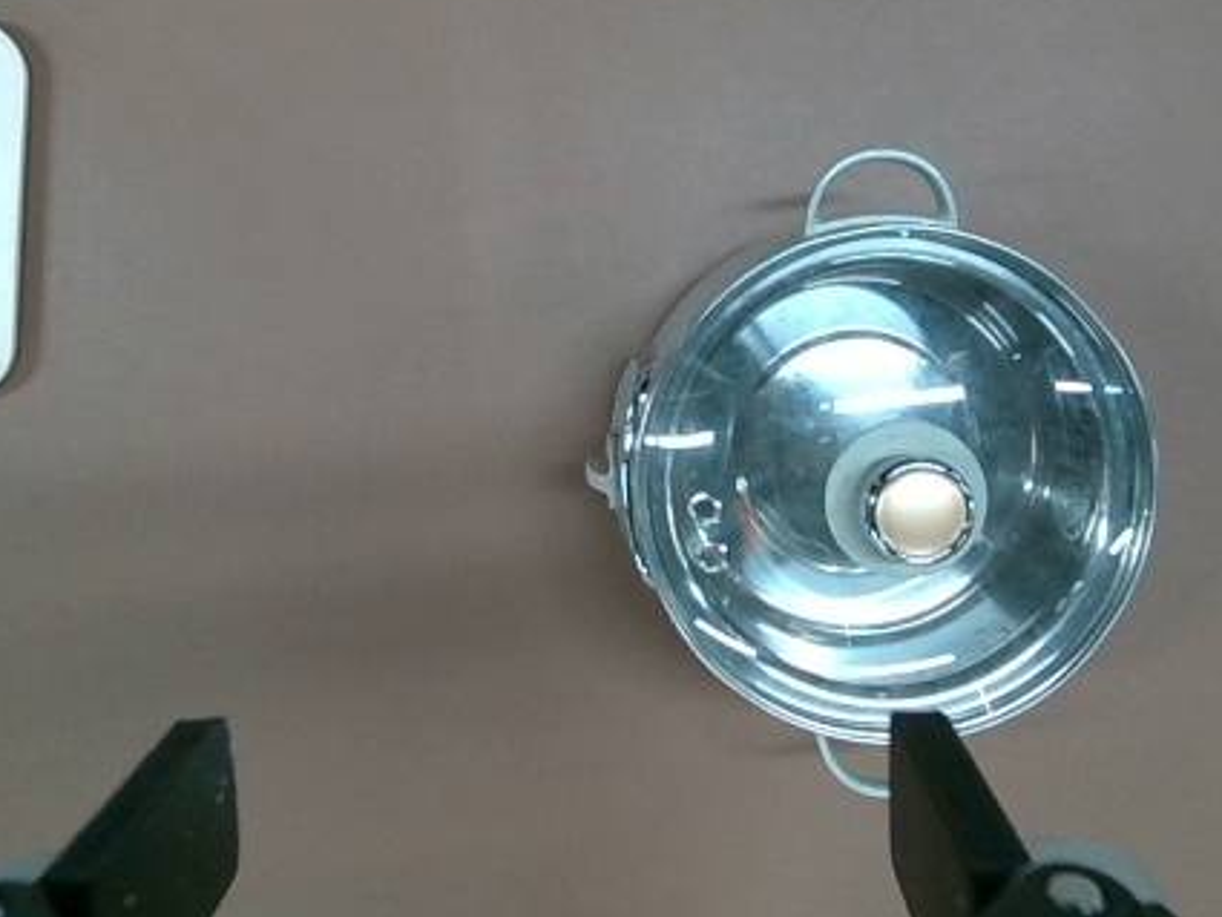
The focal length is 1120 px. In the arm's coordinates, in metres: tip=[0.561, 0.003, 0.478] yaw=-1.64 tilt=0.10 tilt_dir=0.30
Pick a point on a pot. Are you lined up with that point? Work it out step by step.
Pot: pixel (875, 469)
Going straight down, the gripper lands at: (635, 432)
Error right in the picture ≈ 0.103 m
Error up in the picture ≈ -0.009 m
Picture right, in the arm's axes = (cos(yaw), sin(yaw)) = (cos(-1.64), sin(-1.64)) = (-0.069, -0.998)
Picture up, in the arm's axes = (-sin(yaw), cos(yaw)) = (0.998, -0.069)
Move = error right × picture right + error up × picture up = 0.103 × (-0.069, -0.998) + (-0.009) × (0.998, -0.069) = (-0.016, -0.102) m
Goal = tip + move = (0.561, 0.003) + (-0.016, -0.102) = (0.545, -0.099) m
Length of the move = √((-0.016)² + (-0.102)²) = 0.103 m
Lined up (within 0.02 m)? 0.103 ≥ 0.02, so no
